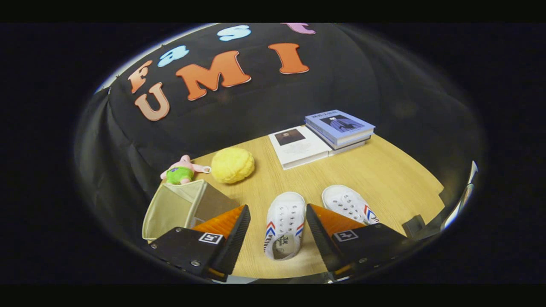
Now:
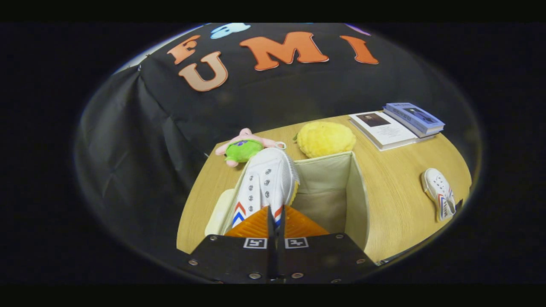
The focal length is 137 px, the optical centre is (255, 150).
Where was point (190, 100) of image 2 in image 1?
[146, 128]
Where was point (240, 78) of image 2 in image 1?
[179, 108]
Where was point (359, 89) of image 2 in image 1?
[289, 100]
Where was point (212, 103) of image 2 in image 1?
[162, 131]
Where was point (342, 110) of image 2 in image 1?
[275, 127]
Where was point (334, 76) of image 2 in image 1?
[258, 93]
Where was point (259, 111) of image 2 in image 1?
[197, 135]
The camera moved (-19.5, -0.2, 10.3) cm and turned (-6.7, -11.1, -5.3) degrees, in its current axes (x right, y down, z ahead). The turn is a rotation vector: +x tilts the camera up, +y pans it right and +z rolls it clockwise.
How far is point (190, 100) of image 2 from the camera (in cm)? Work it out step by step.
Same point in image 1: (146, 128)
Lens distortion: too large to triangulate
Depth by eye ≈ 63.8 cm
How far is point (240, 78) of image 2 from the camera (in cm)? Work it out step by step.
Same point in image 1: (179, 108)
Lens distortion: too large to triangulate
Depth by eye ≈ 53.2 cm
